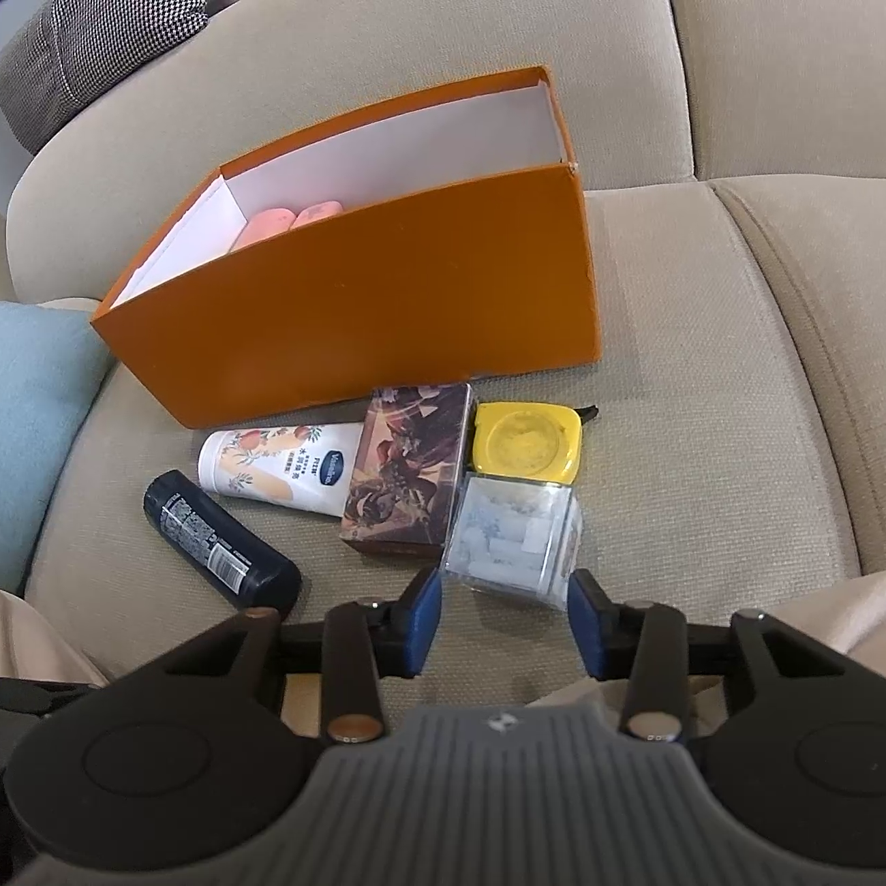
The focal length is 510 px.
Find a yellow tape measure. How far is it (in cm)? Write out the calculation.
Pixel: (525, 439)
Edges: (474, 434), (581, 447)
Span in the image = √((581 - 474)² + (447 - 434)²) = 108 px
True span ≈ 5.2 cm
Depth = focal length · true span / span in the image = 510 · 5.2 / 108 = 24.6 cm
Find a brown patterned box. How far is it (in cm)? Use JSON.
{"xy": [405, 469], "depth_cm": 24.3}
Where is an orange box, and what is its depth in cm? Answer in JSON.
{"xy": [377, 307], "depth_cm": 22.9}
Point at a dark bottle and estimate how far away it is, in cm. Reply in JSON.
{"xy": [219, 538], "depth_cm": 24.2}
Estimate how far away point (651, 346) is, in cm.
27.6
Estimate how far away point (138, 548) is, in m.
0.281
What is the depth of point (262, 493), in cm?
26.4
